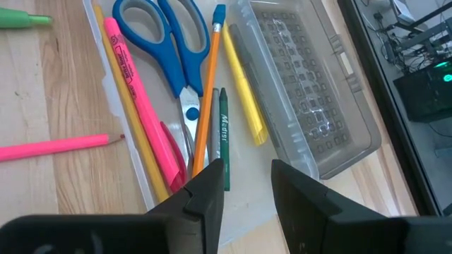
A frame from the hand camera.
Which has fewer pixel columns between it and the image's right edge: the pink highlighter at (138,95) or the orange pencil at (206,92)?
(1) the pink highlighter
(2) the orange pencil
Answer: (2) the orange pencil
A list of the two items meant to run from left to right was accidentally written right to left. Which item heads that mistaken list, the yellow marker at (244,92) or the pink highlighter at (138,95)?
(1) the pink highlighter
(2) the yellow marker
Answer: (2) the yellow marker
